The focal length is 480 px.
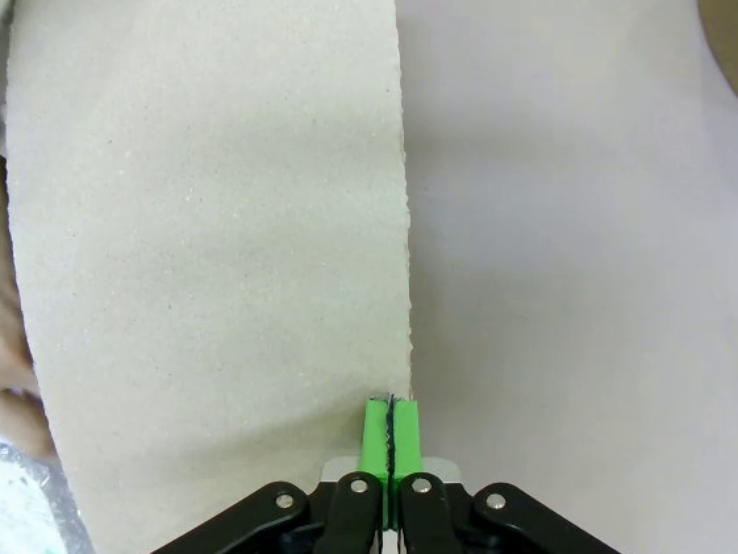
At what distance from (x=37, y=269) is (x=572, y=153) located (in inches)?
8.10

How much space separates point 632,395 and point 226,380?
19.2cm

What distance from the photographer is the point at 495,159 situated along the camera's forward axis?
0.642 feet

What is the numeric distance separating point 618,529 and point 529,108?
23.3 centimetres

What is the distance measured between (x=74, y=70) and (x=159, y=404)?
3.88 inches

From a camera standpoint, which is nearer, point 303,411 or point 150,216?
point 150,216

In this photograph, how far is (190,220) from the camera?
0.123 metres

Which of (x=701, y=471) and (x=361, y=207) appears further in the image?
(x=701, y=471)

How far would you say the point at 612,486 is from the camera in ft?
0.715

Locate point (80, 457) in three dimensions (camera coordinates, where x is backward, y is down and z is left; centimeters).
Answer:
(-12.1, 5.5, 8.9)

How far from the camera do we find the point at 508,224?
0.200 meters

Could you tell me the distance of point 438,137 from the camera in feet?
0.641

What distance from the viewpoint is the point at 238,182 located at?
0.126 meters

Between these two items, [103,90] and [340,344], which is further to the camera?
[340,344]

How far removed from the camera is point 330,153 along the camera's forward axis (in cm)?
13.4

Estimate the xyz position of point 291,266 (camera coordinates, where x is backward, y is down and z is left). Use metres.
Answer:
(-0.135, -0.003, 0.022)

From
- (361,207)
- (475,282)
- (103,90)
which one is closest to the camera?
(103,90)

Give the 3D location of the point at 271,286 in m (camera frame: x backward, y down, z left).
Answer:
(-0.134, 0.003, 0.028)

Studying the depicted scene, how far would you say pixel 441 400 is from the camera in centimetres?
21.4

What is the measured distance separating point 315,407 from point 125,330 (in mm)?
62

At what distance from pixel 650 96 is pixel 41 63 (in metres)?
0.239

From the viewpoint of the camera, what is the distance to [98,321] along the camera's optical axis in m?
0.118

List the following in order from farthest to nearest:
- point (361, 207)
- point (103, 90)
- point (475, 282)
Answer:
point (475, 282)
point (361, 207)
point (103, 90)
